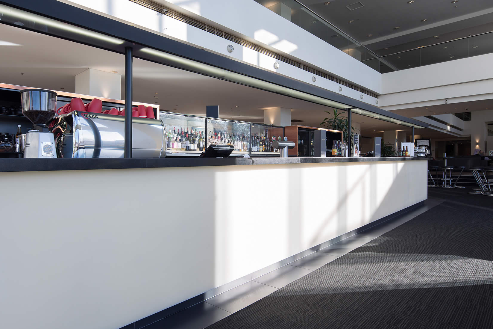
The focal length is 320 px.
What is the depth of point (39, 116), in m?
1.56
